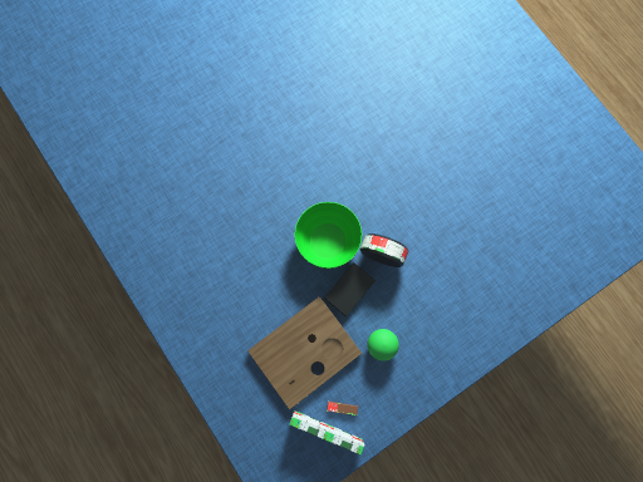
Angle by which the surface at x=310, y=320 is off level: 0°
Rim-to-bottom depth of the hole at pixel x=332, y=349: 0.5 cm
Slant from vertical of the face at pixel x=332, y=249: 89°
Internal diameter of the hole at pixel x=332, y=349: 4.0 cm
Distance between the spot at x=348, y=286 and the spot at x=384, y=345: 12.9 cm
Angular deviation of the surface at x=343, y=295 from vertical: 90°
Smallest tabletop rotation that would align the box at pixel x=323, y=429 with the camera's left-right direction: 22°
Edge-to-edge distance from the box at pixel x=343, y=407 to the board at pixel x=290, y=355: 3.1 cm
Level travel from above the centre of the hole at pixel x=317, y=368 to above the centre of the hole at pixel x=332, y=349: 4.3 cm
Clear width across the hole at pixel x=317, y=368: 2.6 cm
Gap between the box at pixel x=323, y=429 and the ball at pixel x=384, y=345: 14.0 cm
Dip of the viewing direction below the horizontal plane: 79°
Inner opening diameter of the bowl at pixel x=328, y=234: 12.0 cm
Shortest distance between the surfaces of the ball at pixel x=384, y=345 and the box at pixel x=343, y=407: 9.1 cm
